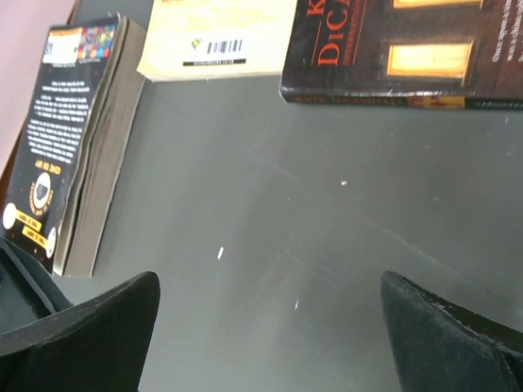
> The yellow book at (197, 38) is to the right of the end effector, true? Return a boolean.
false
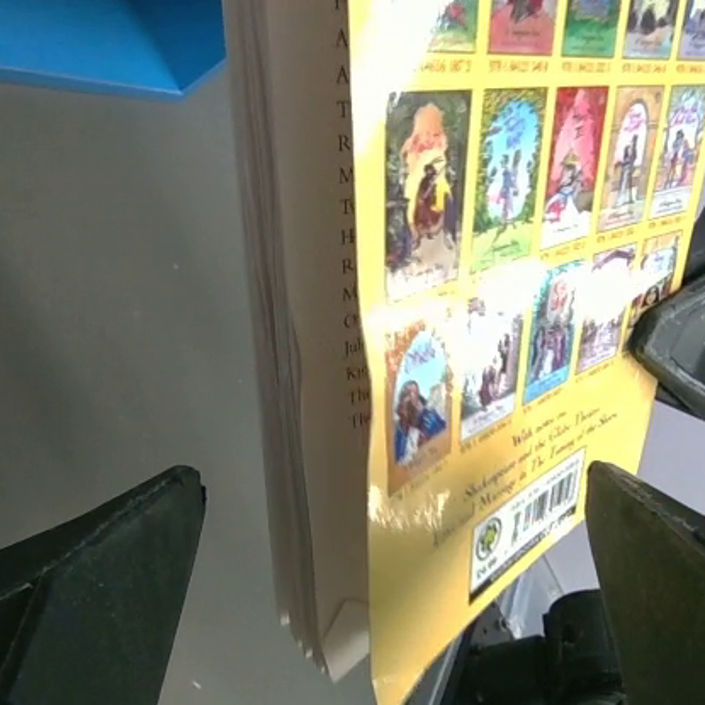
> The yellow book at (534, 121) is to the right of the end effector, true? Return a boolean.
true
